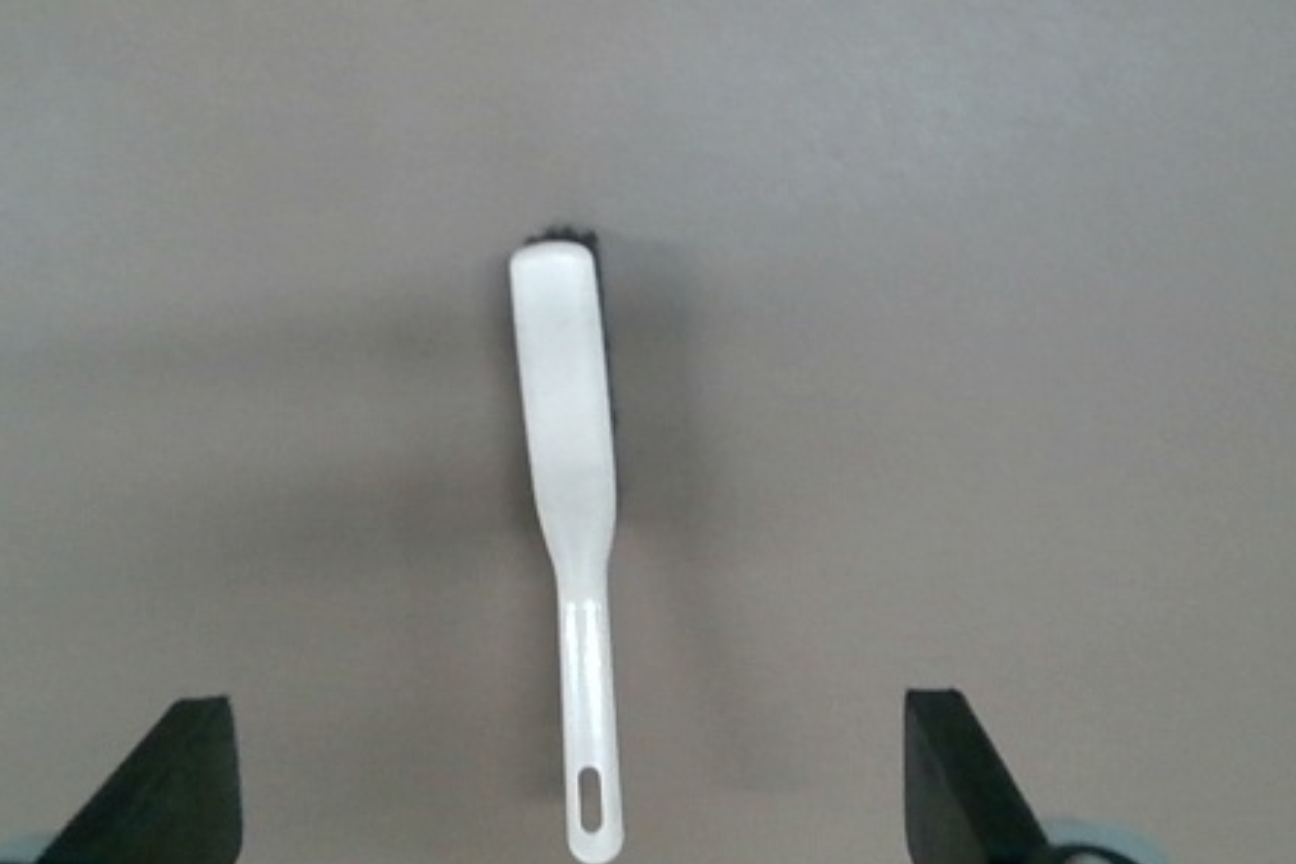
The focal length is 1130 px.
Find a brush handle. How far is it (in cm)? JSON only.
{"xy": [591, 731], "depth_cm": 50.2}
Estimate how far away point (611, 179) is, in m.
0.547
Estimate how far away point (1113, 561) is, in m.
0.555
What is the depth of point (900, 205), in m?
0.542
